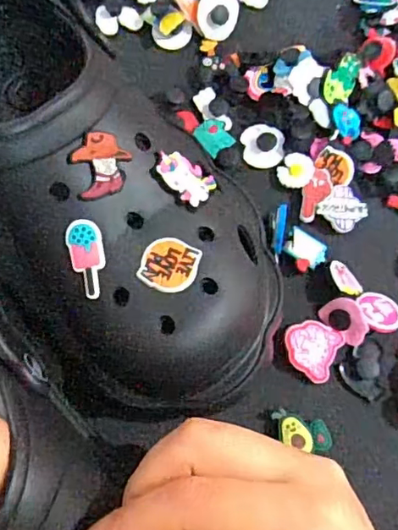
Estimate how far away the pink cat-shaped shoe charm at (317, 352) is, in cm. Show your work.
Opposite edges: (314, 320), (314, 384)
True size ≈ 3.4 cm
Apparent size = 384 - 320 = 64 px
Focal length ≈ 540 px
Depth = focal length × true size / apparent size = 540 × 3.4 / 64 = 28.7 cm
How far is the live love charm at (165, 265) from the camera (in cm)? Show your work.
Opposite edges: (142, 255), (196, 276)
True size ≈ 2.4 cm
Apparent size = √((196 - 142)² + (276 - 255)²) = 58 px
Depth = focal length × true size / apparent size = 540 × 2.4 / 58 = 22.3 cm
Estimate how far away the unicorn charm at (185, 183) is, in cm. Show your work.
Opposite edges: (157, 159), (209, 197)
True size ≈ 2.8 cm
Apparent size = √((209 - 157)² + (197 - 159)²) = 64 px
Depth = focal length × true size / apparent size = 540 × 2.8 / 64 = 23.6 cm
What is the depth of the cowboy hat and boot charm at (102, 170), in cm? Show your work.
Opposite edges: (97, 131), (97, 199)
True size ≈ 2.8 cm
Apparent size = 199 - 131 = 68 px
Depth = focal length × true size / apparent size = 540 × 2.8 / 68 = 22.2 cm
